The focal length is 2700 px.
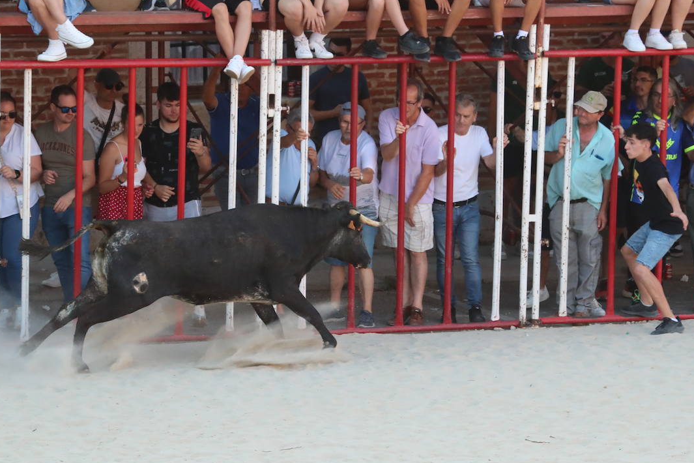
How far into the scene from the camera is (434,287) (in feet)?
79.7

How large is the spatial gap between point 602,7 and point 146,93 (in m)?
4.81

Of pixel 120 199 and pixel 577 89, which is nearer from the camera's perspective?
pixel 120 199

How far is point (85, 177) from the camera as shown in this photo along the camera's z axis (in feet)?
65.3

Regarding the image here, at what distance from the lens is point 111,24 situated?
19345mm

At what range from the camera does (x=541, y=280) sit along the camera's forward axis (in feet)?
72.1

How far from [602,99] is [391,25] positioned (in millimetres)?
1961

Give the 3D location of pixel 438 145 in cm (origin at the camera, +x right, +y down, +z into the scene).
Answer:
(69, -65, 2038)

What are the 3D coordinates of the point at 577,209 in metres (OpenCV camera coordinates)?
(1.81, -0.17, 21.23)

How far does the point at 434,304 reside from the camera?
902 inches

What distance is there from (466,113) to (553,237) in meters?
1.27

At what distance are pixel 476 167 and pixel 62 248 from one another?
395 cm

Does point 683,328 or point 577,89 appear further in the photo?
point 577,89

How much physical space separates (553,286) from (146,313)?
5.08 meters

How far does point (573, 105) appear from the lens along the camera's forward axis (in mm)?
21232

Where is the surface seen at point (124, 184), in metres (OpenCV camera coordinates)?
(-1.66, -0.35, 20.03)

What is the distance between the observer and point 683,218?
19989mm

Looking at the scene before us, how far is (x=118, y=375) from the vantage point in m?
17.9

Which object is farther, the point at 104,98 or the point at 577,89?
the point at 577,89

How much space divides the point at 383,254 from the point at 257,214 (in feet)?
27.0

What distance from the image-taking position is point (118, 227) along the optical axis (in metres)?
17.8
